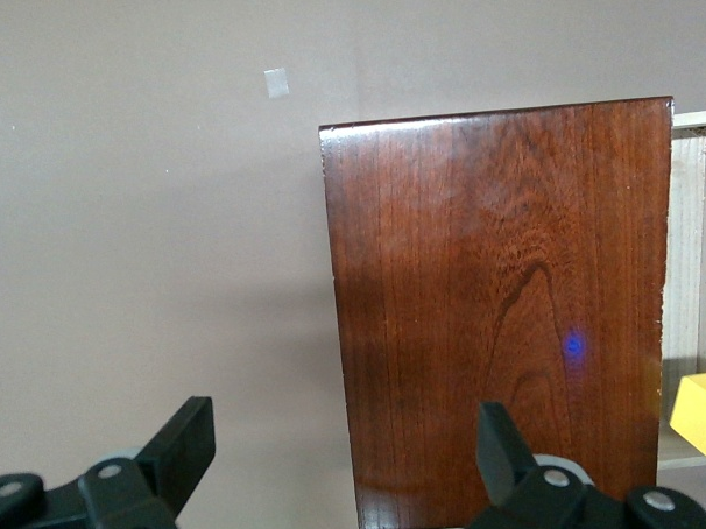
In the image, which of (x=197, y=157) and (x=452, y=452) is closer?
(x=452, y=452)

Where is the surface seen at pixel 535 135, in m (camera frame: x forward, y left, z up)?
(0.325, -0.132, 0.093)

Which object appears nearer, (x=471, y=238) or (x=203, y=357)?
(x=471, y=238)

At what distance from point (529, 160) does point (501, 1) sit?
27.8 cm

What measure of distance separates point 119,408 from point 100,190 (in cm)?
28.3

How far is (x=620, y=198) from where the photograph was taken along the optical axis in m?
0.334

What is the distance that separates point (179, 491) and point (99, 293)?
0.508m

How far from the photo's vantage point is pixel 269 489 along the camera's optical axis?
611 mm

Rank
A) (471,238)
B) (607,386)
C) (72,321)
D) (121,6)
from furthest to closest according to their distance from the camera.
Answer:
(72,321)
(121,6)
(607,386)
(471,238)

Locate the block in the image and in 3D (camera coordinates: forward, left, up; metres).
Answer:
(701, 416), at (0.327, -0.255, -0.111)

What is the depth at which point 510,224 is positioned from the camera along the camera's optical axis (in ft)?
1.105

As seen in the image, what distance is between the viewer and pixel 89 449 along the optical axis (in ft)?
1.967

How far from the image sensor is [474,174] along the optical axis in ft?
1.083

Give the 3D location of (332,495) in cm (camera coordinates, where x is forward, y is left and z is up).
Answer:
(61.3, 2.8, -31.6)

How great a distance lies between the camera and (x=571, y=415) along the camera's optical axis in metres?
0.366

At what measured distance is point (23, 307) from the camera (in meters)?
0.563

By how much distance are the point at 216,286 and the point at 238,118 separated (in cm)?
20.3

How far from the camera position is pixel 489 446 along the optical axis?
135 millimetres
